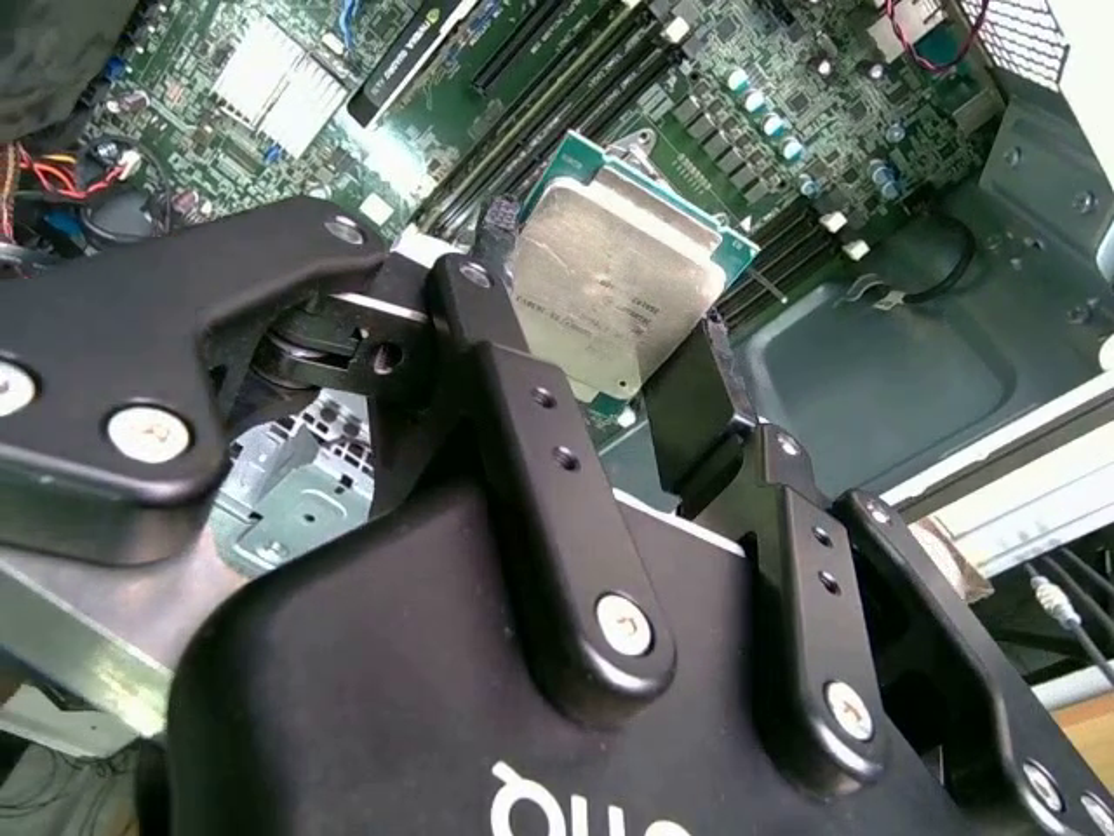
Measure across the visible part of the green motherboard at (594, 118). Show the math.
True size ≈ 39.0 cm
Opposite edges: (98, 118), (991, 118)
Size in pixels = 991 - 98 = 893 px
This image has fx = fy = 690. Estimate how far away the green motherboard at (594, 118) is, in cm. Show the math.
Depth = focal length * true size / size in pixels = 690 * 39.0 / 893 = 30.1 cm
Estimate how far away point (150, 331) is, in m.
0.071
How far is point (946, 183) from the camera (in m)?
0.321
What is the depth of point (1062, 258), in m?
0.232
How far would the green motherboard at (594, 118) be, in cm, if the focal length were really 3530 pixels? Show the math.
Depth = focal length * true size / size in pixels = 3530 * 39.0 / 893 = 154.2 cm
